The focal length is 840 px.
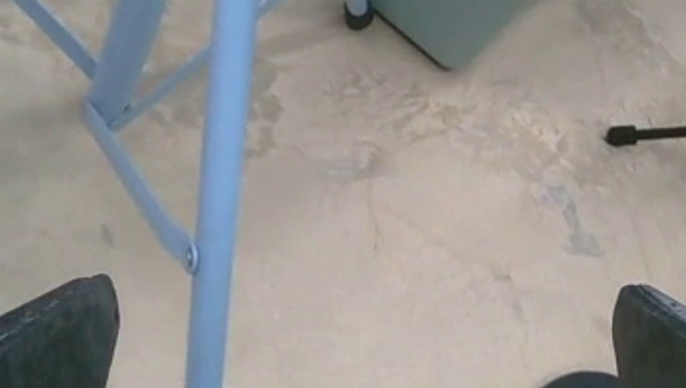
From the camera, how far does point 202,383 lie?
29.6 centimetres

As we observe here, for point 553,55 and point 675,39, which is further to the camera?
point 675,39

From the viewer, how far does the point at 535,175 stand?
56.0 cm

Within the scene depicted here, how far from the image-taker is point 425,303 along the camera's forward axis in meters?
0.469

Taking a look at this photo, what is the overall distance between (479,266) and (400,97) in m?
0.124

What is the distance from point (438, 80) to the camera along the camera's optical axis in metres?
0.569

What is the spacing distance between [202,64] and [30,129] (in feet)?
0.344

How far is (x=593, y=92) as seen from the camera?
0.636 metres

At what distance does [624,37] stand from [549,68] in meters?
0.112

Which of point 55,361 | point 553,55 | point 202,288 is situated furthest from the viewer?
point 553,55

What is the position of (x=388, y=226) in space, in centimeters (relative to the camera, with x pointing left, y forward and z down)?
(-2.8, 48.6, 1.8)

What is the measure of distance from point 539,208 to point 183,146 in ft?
0.773

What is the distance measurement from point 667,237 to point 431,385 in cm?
24.2

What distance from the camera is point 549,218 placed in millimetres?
543

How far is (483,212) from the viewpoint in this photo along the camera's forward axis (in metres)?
0.522

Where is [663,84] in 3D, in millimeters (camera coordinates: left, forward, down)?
(-271, 682, -92)

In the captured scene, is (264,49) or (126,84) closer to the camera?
(126,84)

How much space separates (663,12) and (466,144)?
0.320 m

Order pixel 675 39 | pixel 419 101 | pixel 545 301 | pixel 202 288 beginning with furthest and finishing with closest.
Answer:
pixel 675 39, pixel 419 101, pixel 545 301, pixel 202 288

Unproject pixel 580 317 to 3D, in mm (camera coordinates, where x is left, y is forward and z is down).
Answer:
(-147, 509, 76)

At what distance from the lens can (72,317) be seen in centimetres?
13.2

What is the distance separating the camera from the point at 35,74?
44.4 cm

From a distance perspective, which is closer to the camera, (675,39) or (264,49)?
(264,49)
